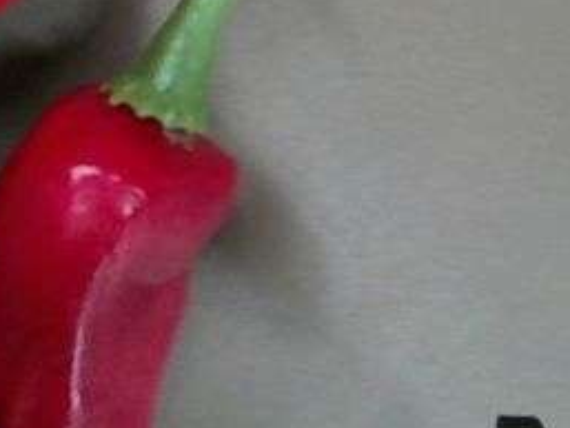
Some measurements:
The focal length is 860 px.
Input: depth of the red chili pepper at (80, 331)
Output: Somewhere near 13.2 cm.
